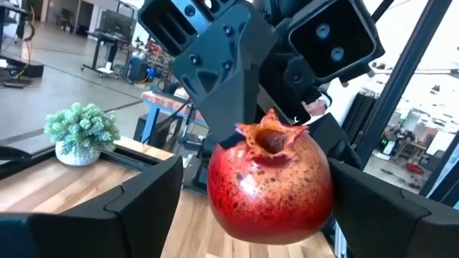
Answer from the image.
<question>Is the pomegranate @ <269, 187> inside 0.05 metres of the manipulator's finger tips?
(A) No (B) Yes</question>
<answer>(B)</answer>
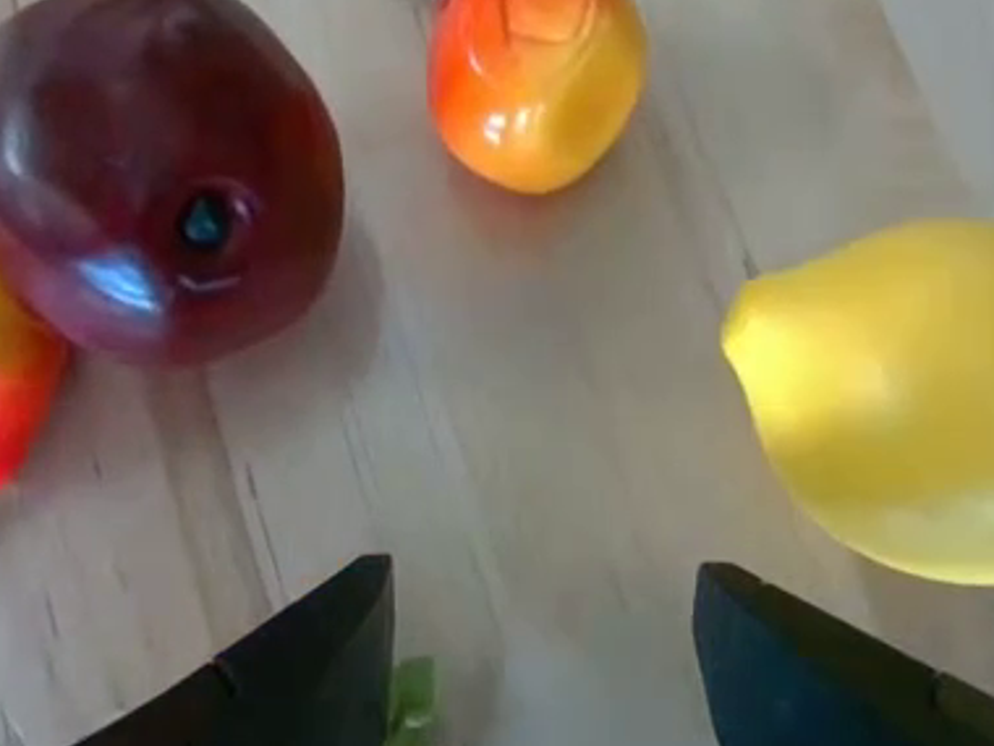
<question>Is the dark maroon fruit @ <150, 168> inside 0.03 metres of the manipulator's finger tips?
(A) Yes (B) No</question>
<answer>(B)</answer>
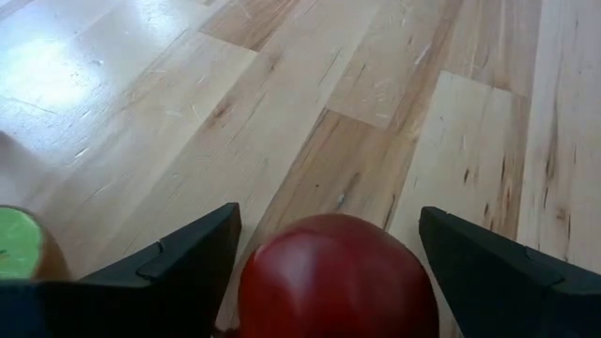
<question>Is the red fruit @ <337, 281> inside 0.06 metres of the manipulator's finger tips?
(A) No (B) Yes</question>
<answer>(B)</answer>
